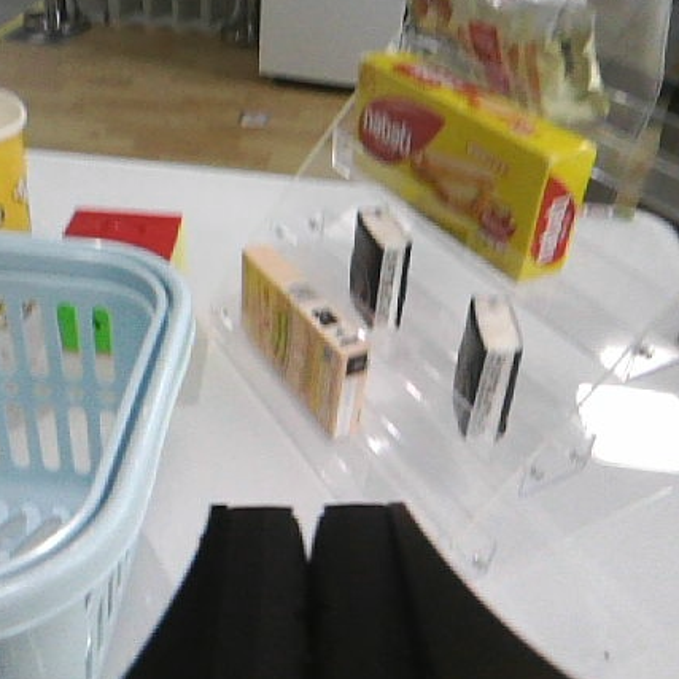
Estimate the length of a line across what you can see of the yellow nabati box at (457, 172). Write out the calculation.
Physical span ≈ 8.8 cm
Opposite edges: (434, 221), (496, 95)
Apparent span = sqrt((496 - 434)^2 + (221 - 95)^2) = 140 px
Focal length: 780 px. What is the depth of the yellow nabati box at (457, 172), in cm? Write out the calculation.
Depth = focal length * physical span / apparent span = 780 * 8.8 / 140 = 49.0 cm
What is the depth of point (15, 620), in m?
0.252
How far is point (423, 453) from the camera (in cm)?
56.8
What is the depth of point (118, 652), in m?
0.427
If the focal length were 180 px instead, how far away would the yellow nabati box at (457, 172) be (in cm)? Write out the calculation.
Depth = focal length * physical span / apparent span = 180 * 8.8 / 140 = 11.3 cm
